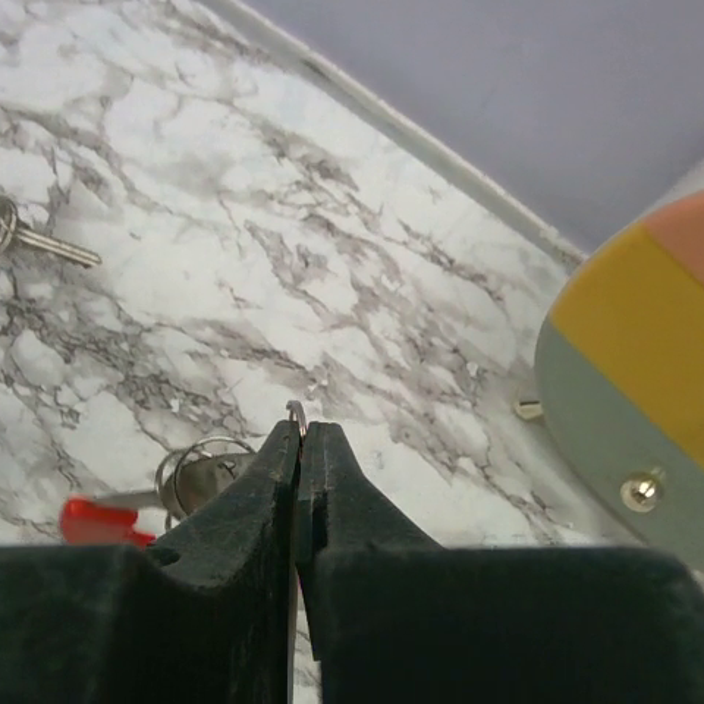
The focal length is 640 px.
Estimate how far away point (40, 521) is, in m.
0.33
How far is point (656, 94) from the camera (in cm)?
42.9
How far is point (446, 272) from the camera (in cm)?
48.6
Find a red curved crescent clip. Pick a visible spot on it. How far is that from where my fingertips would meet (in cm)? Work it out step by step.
Where the fingertips would meet: at (308, 435), depth: about 14.9 cm
Red curved crescent clip: at (97, 524), depth: about 32.5 cm
Ahead = object depth - fingertip depth = 32.5 - 14.9 = 17.6 cm
Right of the fingertips: about -11.7 cm
Down from the fingertips: about 6.8 cm
Straight-line distance = sqrt(ahead^2 + right^2 + down^2) = sqrt(17.6^2 + (-11.7)^2 + 6.8^2) = 22.2 cm
